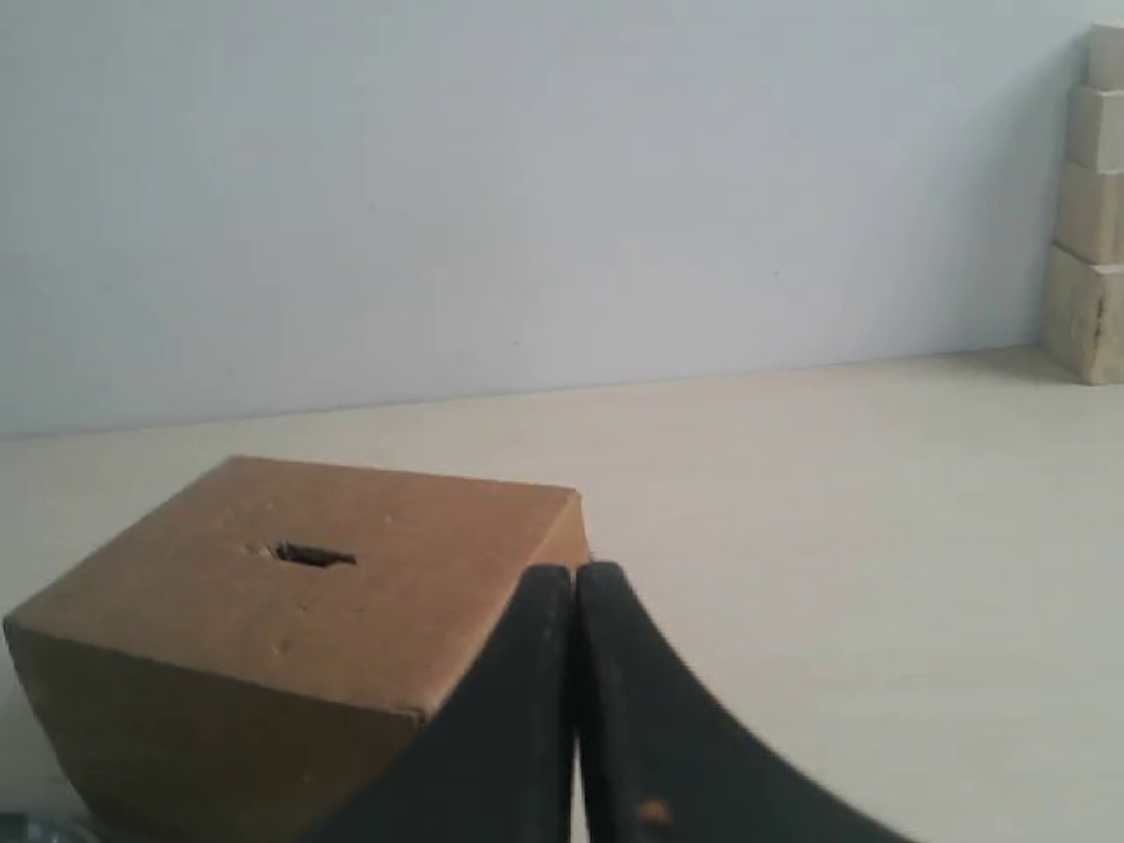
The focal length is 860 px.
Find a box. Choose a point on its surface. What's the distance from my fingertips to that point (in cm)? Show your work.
Where the fingertips would meet: at (570, 630), depth: about 12.0 cm
Box: at (239, 659), depth: about 29.4 cm
Forward = object depth - fingertip depth = 29.4 - 12.0 = 17.4 cm
Right of the fingertips: about -10.9 cm
Down from the fingertips: about 5.8 cm
Distance = sqrt(forward^2 + right^2 + down^2) = sqrt(17.4^2 + (-10.9)^2 + 5.8^2) = 21.3 cm
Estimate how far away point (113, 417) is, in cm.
78.9
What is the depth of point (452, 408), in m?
0.72
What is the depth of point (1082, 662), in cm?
38.1
